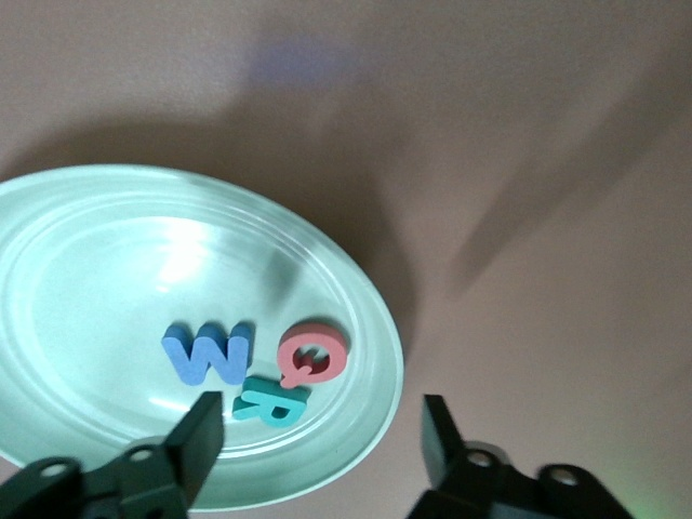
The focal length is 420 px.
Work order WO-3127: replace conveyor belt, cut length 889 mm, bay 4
Of the two, the spot at pixel (470, 20) and the round pale mint green plate @ (88, 271), which is closest to the camera?
Answer: spot at pixel (470, 20)
How far does the spot at pixel (431, 262) lie from the point of view of this shot, in centimetres? No need to be exact. Digits only.
Answer: 18
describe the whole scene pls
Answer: A shiny plate holding three chunky letters sits on a plain pale surface, partly cut off at the left edge. Two black gripper fingers with screws reach in from the bottom. Soft shadows fall across the surface behind the plate.
What's the distance to the spot at pixel (185, 249) from the camera position, in centimetres? No need to be exact. Digits only.
Answer: 17
The spot at pixel (409, 261) is how far from the camera, in centimetres? No need to be exact. Digits only.
Answer: 18
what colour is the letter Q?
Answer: The Q is a pinkish red.
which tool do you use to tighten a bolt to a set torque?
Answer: A torque wrench
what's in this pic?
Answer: A plate with three foam-like letters on it, seen past the two black jaws of a gripper.
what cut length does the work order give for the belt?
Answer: 889 mm
